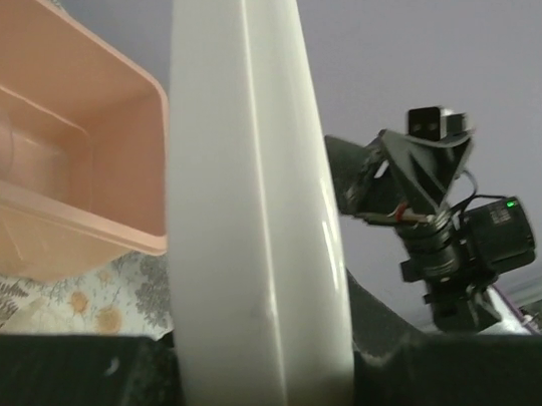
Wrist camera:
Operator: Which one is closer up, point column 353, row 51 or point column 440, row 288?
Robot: Point column 440, row 288
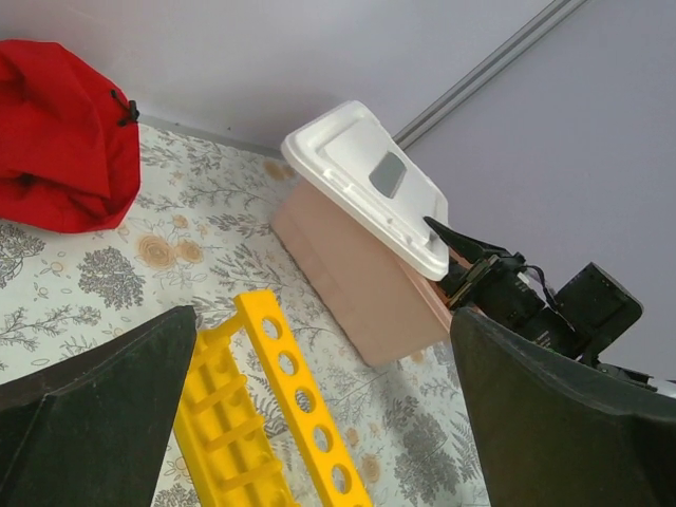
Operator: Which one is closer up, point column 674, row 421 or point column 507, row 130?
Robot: Point column 674, row 421
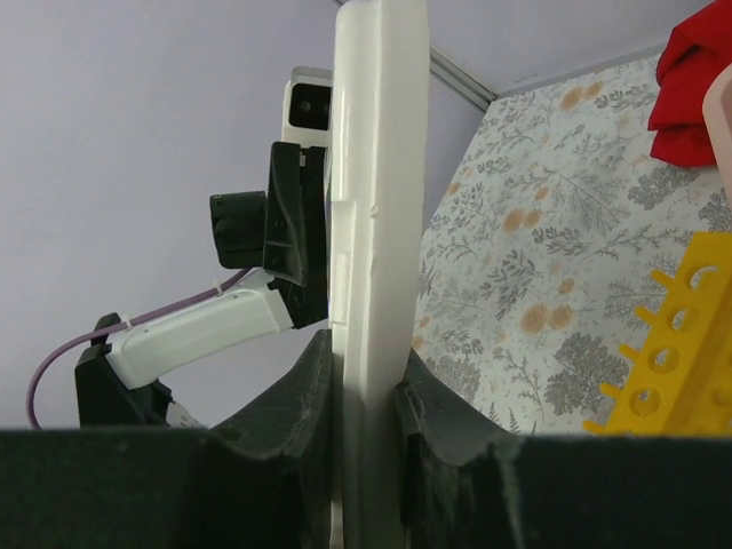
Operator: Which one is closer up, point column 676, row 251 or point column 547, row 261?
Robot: Point column 676, row 251
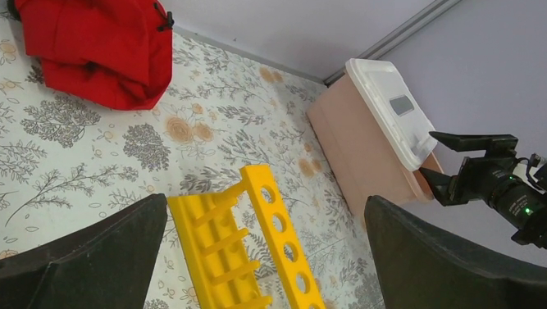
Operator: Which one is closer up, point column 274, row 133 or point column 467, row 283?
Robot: Point column 467, row 283
